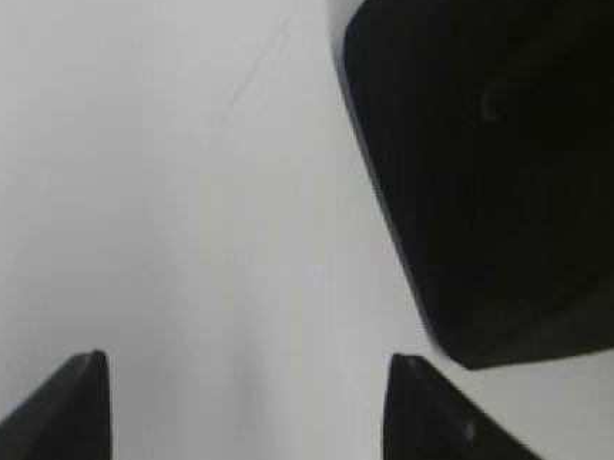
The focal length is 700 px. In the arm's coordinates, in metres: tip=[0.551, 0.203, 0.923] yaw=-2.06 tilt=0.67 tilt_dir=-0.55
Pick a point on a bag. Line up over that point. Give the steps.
Bag: at (534, 143)
Going straight down, the gripper lands at: (224, 432)
Offset right in the image: about 0.083 m
Offset up in the image: about 0.076 m
Image right, in the arm's axes = (cos(yaw), sin(yaw)) = (cos(-2.06), sin(-2.06)) = (-0.470, -0.883)
Image up, in the arm's axes = (-sin(yaw), cos(yaw)) = (0.883, -0.470)
Move = offset right * image right + offset up * image up = 0.083 * (-0.470, -0.883) + 0.076 * (0.883, -0.470) = (0.028, -0.109) m
Goal = tip + move = (0.551, 0.203) + (0.028, -0.109) = (0.579, 0.094) m
Length of the move = sqrt(0.028^2 + (-0.109)^2) = 0.113 m
Already lined up (within 0.02 m)? 0.113 >= 0.02, so no
